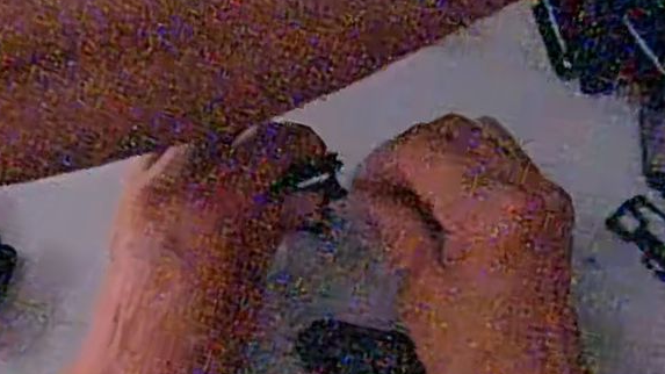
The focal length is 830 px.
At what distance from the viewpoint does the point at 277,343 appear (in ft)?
1.101

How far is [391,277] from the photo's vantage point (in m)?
0.345

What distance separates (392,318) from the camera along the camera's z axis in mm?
347

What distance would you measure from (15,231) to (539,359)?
235 mm

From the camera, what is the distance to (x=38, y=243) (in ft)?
1.230

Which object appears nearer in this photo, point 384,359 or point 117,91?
point 117,91

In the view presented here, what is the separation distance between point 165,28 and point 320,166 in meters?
0.086

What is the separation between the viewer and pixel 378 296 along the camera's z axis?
1.134ft

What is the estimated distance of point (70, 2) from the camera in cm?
26.6

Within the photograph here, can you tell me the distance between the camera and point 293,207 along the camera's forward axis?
1.089 feet

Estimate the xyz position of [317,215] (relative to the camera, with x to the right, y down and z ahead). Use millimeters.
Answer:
(-6, 11, 337)

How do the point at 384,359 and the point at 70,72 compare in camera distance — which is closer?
the point at 70,72

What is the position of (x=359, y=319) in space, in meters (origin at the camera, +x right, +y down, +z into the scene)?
(0.011, 0.055, 0.345)

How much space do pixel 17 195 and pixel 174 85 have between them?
11.9 cm

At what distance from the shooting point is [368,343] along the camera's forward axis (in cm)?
34.6

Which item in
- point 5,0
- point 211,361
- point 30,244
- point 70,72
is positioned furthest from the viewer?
point 30,244

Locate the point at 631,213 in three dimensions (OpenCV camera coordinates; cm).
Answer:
(13.1, 1.1, 37.1)

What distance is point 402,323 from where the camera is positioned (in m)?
0.348

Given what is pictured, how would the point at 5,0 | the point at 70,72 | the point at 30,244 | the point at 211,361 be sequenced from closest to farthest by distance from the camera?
the point at 5,0, the point at 70,72, the point at 211,361, the point at 30,244

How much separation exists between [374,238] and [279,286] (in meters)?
0.043

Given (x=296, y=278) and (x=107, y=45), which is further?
(x=296, y=278)

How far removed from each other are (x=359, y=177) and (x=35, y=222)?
152 mm

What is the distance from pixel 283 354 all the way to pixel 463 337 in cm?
7.6
